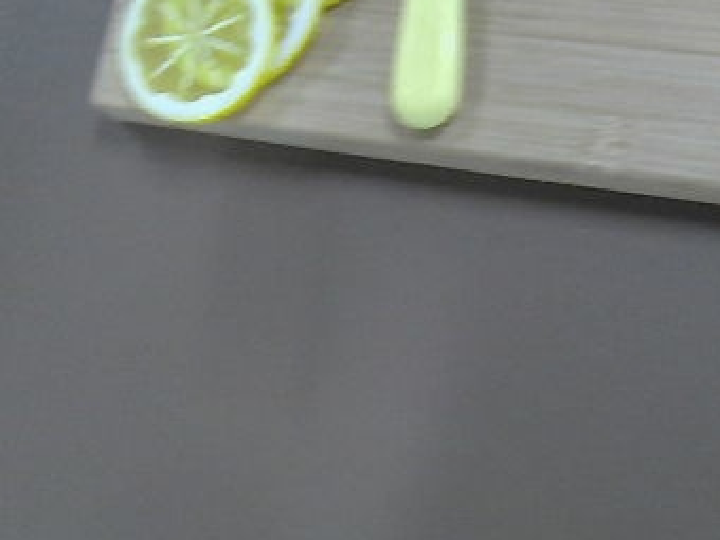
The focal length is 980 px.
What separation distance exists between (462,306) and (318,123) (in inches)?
3.07

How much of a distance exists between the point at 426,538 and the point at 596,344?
8.4 cm

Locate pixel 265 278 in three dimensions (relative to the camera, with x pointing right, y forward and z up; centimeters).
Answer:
(-3.3, 34.8, -0.3)

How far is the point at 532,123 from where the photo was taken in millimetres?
312

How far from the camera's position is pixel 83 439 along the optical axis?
35.8 centimetres

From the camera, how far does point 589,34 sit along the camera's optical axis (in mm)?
312

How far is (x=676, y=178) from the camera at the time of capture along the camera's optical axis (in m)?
0.295

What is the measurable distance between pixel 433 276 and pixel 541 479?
0.251 ft

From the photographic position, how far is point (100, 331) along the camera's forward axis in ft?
1.197

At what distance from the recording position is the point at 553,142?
308mm

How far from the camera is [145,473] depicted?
348 mm

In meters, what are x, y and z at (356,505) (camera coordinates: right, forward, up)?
(-0.001, 0.322, -0.078)

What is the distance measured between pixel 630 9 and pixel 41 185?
225mm

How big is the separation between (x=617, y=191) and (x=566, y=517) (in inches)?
4.19

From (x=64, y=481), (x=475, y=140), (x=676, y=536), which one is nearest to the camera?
(x=676, y=536)

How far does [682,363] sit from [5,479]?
24.4cm

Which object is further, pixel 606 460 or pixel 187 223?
pixel 187 223

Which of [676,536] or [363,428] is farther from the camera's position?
[363,428]

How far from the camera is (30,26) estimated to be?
0.402 meters

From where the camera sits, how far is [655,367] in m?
0.301

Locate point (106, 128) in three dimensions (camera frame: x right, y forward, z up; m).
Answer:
(-0.094, 0.381, 0.053)

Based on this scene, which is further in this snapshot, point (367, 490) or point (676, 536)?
point (367, 490)

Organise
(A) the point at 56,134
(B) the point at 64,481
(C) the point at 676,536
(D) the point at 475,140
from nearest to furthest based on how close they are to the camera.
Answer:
(C) the point at 676,536
(D) the point at 475,140
(B) the point at 64,481
(A) the point at 56,134
